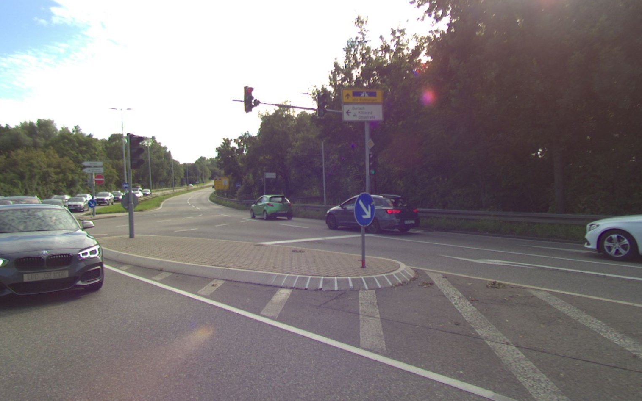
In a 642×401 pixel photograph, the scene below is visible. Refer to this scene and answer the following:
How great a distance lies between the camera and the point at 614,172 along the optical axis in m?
15.6

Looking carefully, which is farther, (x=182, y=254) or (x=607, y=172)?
(x=607, y=172)

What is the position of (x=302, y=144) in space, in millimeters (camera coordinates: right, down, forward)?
(-1597, -4616, 35478)

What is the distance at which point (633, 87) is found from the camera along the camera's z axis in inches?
514

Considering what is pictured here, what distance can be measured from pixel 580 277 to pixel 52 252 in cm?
914

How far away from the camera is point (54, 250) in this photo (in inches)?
260

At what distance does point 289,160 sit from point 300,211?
1479 centimetres

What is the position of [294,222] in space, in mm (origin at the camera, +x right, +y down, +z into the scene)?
(-1497, 1157, 23526)

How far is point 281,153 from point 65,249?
3520 cm

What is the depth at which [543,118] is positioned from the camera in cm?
1699

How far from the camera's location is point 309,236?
15.3 meters

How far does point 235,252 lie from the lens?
32.6 ft

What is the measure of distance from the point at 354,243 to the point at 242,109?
906 centimetres

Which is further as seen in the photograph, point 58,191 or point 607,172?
point 58,191

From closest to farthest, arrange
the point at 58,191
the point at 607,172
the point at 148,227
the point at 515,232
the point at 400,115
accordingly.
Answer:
the point at 515,232 < the point at 607,172 < the point at 148,227 < the point at 400,115 < the point at 58,191

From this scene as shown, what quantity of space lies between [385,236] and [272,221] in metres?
10.9

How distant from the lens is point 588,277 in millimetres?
7278

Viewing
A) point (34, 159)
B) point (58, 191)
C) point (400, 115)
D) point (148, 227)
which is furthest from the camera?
point (58, 191)

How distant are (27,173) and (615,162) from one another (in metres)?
70.6

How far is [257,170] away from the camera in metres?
44.5

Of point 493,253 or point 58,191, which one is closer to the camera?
point 493,253

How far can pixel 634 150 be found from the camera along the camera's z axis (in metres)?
15.1

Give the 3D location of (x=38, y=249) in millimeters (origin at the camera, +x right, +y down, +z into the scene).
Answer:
(-4369, 736, 6394)
